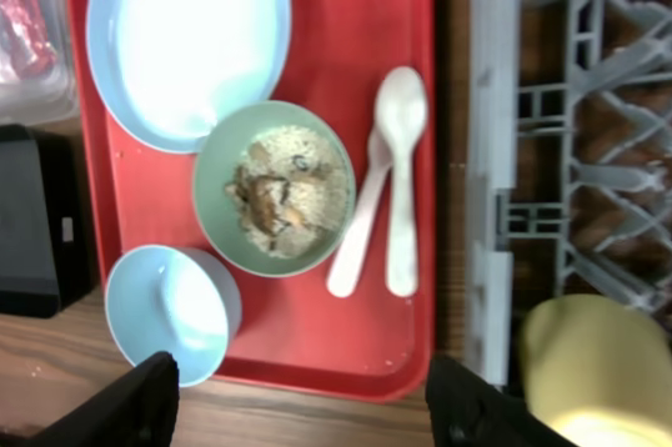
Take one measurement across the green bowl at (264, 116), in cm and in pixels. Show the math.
True span ~ 12.1 cm
Edges: (274, 101), (274, 276)
Apparent span = 276 - 101 = 175 px
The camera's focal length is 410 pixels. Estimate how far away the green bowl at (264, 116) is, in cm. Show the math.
Depth = focal length * true span / apparent span = 410 * 12.1 / 175 = 28.3 cm
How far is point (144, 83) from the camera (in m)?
0.349
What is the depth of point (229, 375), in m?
0.352
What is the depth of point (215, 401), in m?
0.381
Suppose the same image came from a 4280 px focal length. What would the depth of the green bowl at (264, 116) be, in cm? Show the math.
Depth = focal length * true span / apparent span = 4280 * 12.1 / 175 = 295.9 cm
